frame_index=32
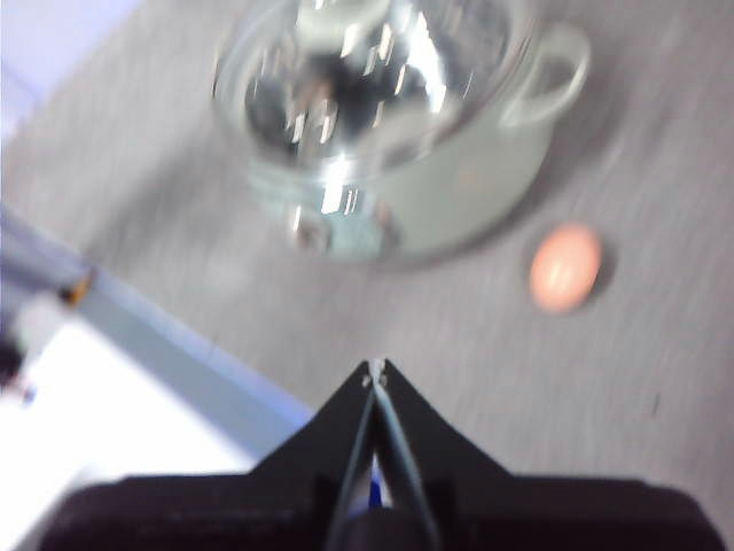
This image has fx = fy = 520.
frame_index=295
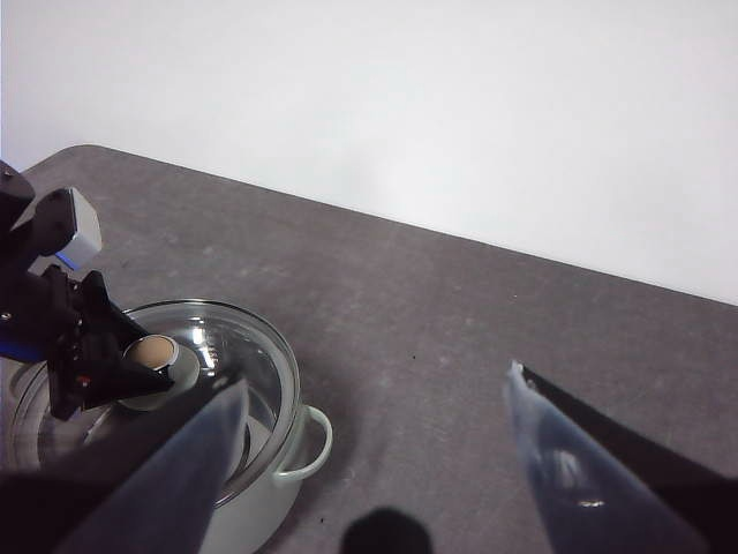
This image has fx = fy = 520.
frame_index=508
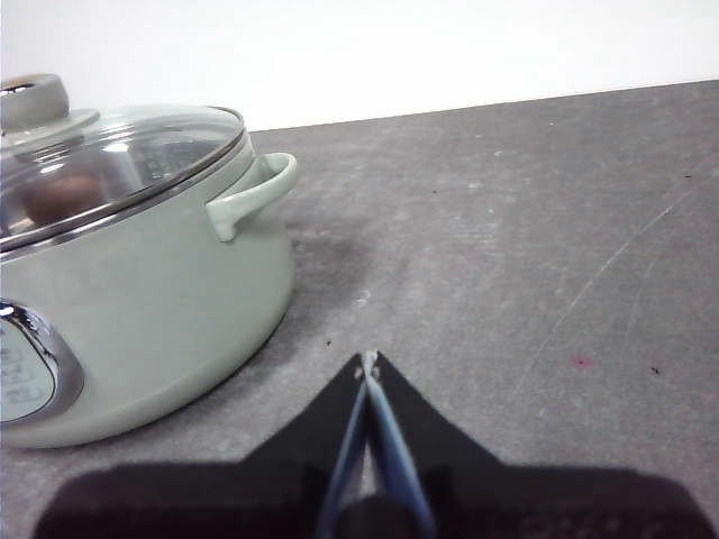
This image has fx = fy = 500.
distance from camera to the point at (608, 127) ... 0.573 m.
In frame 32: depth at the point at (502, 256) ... 0.410 m.
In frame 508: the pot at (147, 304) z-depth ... 0.261 m.
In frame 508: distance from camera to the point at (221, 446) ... 0.288 m.
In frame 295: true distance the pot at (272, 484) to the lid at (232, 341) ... 0.158 m.
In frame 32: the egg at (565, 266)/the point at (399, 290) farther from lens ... The point at (399, 290).
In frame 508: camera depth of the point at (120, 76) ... 0.912 m.
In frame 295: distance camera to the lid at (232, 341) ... 0.532 m.
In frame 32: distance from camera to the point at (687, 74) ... 0.427 m.
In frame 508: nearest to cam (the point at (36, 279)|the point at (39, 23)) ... The point at (36, 279).
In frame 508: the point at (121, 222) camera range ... 0.244 m.
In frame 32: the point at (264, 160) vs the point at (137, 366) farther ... The point at (137, 366).
